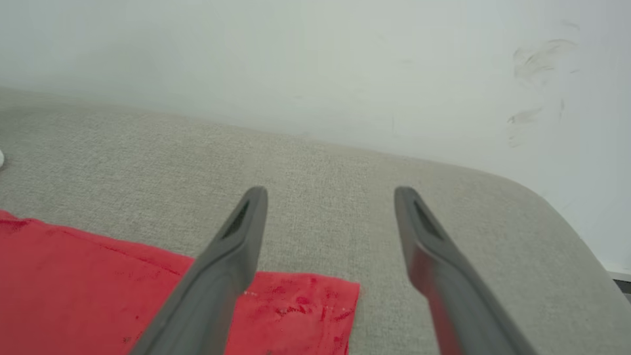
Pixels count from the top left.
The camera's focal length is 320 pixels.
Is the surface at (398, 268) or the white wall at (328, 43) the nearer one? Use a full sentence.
Between the surface at (398, 268) and the white wall at (328, 43), the one that comes first in depth is the surface at (398, 268).
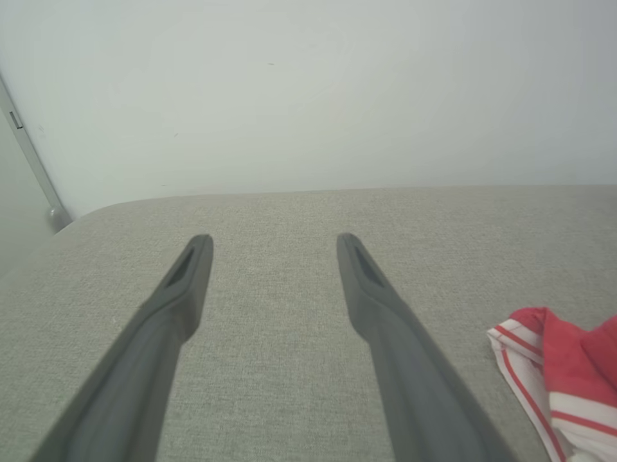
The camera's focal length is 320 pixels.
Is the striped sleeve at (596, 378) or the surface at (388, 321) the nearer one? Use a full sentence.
Between the striped sleeve at (596, 378) and the surface at (388, 321), the one that comes first in depth is the surface at (388, 321).
